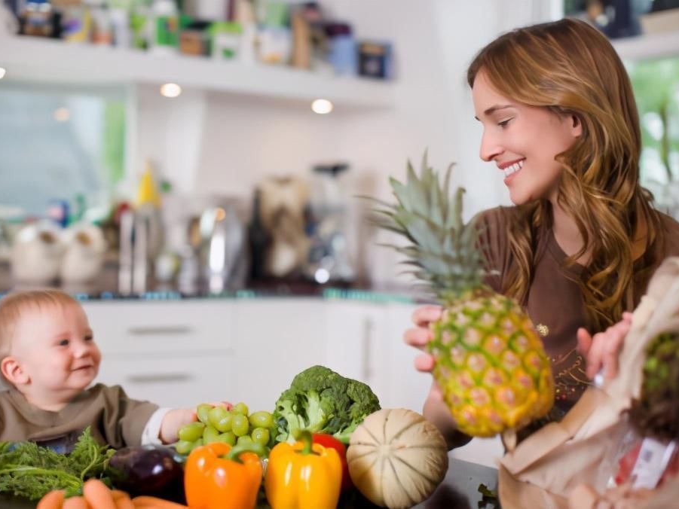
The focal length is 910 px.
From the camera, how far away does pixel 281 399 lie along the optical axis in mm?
1335

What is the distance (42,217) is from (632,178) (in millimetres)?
3031

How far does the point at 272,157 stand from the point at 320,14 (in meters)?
0.72

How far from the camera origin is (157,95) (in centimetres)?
410

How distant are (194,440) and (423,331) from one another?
0.43 metres

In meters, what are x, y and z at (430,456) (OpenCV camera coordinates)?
(0.12, 0.26, 1.17)

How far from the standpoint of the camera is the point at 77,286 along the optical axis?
3.70 m

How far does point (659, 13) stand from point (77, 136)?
255 centimetres

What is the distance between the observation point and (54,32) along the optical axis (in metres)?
3.62

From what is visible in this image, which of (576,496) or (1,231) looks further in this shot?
(1,231)

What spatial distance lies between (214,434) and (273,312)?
2.42m

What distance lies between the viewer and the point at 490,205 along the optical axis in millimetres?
3596

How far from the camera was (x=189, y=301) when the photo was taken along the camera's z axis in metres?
3.54

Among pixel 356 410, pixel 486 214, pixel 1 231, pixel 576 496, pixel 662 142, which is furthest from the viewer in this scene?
pixel 1 231

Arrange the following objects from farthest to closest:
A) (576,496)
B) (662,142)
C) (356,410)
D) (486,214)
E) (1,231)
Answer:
(1,231)
(662,142)
(486,214)
(356,410)
(576,496)

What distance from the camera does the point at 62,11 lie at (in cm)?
363

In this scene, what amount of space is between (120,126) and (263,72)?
75cm

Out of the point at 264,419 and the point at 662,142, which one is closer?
the point at 264,419

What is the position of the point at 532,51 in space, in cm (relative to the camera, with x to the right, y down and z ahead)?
(31, -33, 147)

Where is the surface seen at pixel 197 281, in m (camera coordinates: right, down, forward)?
(-0.63, 0.12, 4.05)

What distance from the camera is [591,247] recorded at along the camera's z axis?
62.1 inches

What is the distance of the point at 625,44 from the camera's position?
327 cm

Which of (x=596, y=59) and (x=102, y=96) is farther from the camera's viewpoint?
(x=102, y=96)
